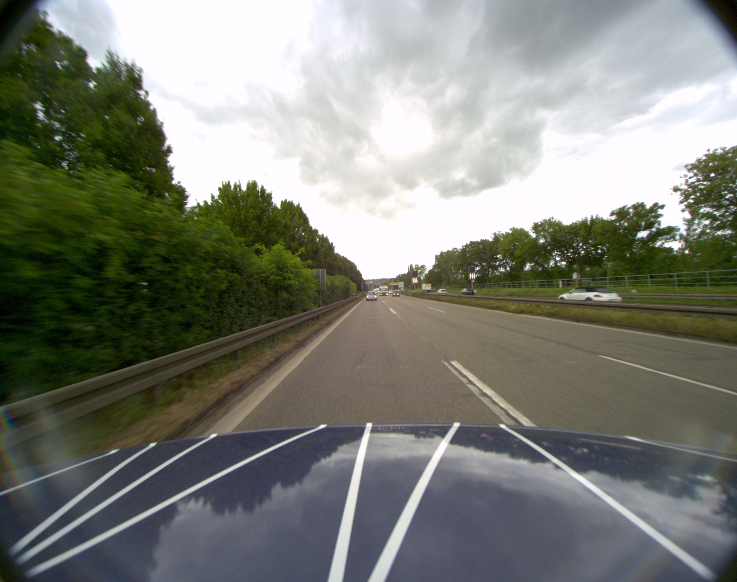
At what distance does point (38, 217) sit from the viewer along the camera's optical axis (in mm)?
2572

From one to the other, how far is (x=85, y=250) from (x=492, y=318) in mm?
14605

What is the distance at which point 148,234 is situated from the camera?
157 inches

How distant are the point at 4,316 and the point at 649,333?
13.5m

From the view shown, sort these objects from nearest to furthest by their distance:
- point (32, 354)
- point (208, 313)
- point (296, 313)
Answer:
1. point (32, 354)
2. point (208, 313)
3. point (296, 313)

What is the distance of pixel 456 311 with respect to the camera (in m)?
18.4

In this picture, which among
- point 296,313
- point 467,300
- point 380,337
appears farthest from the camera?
point 467,300

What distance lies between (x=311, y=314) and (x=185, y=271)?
6.91m

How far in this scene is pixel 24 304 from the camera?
8.14ft

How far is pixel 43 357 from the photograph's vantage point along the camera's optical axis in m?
2.65

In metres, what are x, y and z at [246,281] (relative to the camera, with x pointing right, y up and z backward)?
(-3.25, 0.33, -6.82)

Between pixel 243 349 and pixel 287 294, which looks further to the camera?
pixel 287 294

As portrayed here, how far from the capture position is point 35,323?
256 cm

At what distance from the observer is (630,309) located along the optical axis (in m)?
9.44

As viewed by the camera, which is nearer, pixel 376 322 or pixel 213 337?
pixel 213 337

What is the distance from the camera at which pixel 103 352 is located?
337 centimetres

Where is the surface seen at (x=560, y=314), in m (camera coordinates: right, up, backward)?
(9.41, -1.03, -12.79)

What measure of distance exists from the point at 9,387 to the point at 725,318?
1350 cm

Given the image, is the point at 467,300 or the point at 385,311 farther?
the point at 467,300

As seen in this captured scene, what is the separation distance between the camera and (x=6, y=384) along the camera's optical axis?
2.30 m

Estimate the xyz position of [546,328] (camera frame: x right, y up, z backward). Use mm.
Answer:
(6713, -1330, -9822)

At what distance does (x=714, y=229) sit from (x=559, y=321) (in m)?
24.0

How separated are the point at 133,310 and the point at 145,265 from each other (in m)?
0.66
